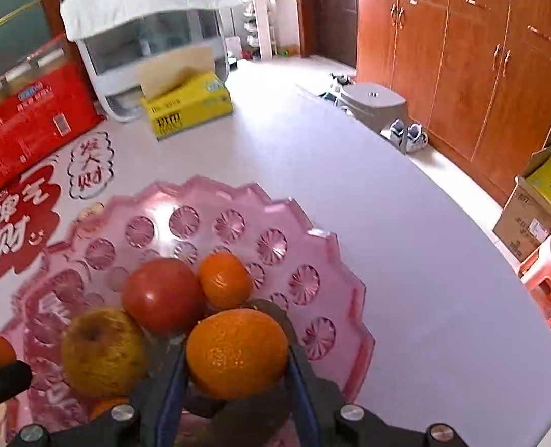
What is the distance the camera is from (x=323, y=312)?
0.202 meters

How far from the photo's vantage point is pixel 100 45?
40.3 centimetres

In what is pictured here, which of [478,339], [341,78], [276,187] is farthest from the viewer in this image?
[341,78]

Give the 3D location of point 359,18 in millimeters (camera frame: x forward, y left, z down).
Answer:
(1717, -603, -1403)

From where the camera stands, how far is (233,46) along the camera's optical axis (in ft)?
9.226

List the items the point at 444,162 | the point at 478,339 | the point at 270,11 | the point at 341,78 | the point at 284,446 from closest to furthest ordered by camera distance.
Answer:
1. the point at 284,446
2. the point at 478,339
3. the point at 444,162
4. the point at 341,78
5. the point at 270,11

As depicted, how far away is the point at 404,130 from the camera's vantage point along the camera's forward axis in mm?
1432

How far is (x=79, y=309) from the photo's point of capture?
0.227m

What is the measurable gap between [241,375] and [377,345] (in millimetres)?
172

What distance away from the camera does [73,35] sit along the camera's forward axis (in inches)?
13.44

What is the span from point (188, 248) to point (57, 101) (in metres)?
0.455

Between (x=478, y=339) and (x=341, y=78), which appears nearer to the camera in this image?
(x=478, y=339)

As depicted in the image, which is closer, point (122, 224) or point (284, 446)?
point (284, 446)

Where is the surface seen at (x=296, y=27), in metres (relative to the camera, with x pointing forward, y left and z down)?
(2.791, -0.278, -2.060)

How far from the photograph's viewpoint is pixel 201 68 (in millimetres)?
461

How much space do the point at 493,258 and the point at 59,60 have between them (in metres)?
0.740

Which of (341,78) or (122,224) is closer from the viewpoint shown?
(122,224)

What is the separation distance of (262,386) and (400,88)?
206.2 centimetres

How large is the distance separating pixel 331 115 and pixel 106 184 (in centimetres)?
36.2

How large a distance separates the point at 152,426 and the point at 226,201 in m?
0.216

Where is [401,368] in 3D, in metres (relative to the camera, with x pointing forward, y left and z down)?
(0.219, -0.106, 0.113)

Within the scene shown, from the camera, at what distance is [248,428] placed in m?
0.141

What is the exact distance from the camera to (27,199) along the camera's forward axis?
1.319 feet
